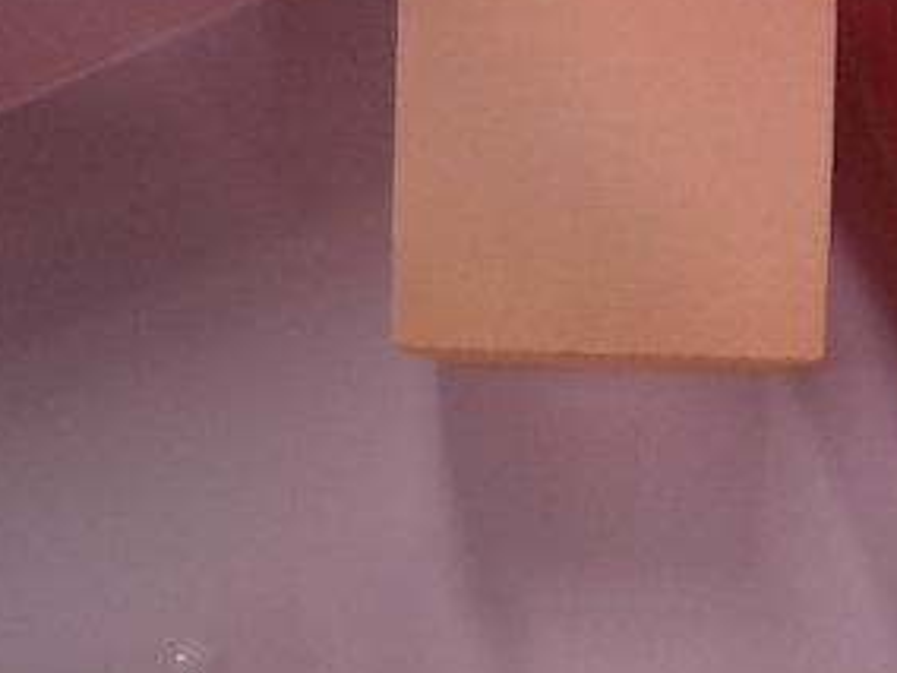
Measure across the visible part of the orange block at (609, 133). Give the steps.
Physical size ≈ 6.1 cm
Edges: (396, 129), (831, 138)
Size in the image = √((831 - 396)² + (138 - 129)²) = 435 px
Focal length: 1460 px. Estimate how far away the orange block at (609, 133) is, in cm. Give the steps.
Distance = focal length × physical size / size in the image = 1460 × 6.1 / 435 = 20.5 cm
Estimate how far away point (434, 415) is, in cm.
26.8
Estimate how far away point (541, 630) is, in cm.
26.8
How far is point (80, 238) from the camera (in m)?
0.272
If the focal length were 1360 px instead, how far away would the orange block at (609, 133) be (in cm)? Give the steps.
Distance = focal length × physical size / size in the image = 1360 × 6.1 / 435 = 19.1 cm
